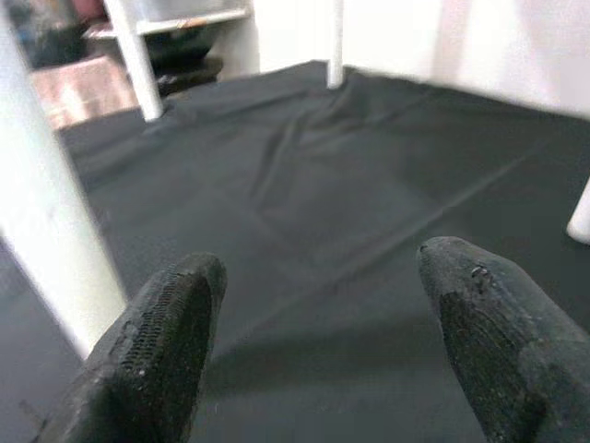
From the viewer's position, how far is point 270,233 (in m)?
0.313

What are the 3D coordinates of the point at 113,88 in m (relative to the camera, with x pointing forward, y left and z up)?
(1.172, 0.583, 0.425)

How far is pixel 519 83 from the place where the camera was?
22.43 inches

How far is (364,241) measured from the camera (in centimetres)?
29.5

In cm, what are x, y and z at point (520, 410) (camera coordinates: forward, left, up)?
(6.1, -3.6, -3.1)

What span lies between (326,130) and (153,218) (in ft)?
0.855

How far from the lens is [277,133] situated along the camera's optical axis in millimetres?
501

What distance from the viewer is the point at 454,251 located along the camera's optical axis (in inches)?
3.38

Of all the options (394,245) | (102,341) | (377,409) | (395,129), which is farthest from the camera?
(395,129)

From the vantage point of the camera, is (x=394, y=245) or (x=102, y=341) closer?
(x=102, y=341)

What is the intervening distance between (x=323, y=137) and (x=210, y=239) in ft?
0.767

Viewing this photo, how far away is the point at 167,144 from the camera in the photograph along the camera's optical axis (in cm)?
49.1

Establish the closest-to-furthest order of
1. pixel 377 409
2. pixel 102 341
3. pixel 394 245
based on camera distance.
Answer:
pixel 102 341 < pixel 377 409 < pixel 394 245

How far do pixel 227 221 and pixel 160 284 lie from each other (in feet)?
0.840

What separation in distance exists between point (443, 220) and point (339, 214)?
0.087 metres

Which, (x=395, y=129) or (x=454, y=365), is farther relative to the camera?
(x=395, y=129)

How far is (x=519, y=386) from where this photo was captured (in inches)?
2.40

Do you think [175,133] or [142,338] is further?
[175,133]

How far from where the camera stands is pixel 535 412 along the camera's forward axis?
0.058 meters

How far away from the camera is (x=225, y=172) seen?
0.415m

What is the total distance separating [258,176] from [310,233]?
4.76 inches

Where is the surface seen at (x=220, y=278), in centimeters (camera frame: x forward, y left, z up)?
(9.7, 2.0, -1.4)

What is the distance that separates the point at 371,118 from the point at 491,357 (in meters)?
0.493
